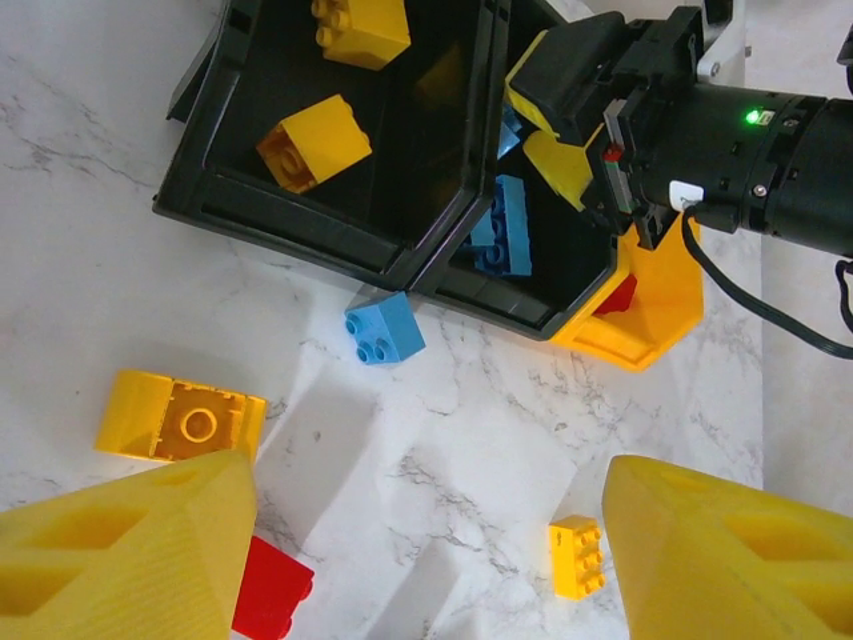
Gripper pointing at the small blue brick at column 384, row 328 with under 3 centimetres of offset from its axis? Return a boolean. False
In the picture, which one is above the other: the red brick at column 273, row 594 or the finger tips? The finger tips appear above the red brick at column 273, row 594 in the picture.
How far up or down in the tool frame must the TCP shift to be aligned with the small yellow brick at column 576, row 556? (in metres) Go 0.244 metres down.
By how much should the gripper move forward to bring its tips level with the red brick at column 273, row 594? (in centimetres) 5.7 centimetres forward.
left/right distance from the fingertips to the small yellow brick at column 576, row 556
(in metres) 0.100 metres to the right.
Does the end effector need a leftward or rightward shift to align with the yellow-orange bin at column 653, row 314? Confirmed: right.
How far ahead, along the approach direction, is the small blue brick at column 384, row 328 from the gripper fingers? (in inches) I'd say 6.1 inches.
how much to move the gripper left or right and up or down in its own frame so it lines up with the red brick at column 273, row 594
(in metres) To line the gripper up with the red brick at column 273, row 594 in its own frame, it should move 0.063 metres to the left and 0.126 metres down.
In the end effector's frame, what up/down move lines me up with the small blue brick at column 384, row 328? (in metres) The up/down move of the end effector in its own frame that lines it up with the small blue brick at column 384, row 328 is 0.060 metres down.
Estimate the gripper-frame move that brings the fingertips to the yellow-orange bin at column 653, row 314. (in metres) It's 0.177 metres to the right, 0.130 metres down and 0.299 metres forward in the gripper's frame.
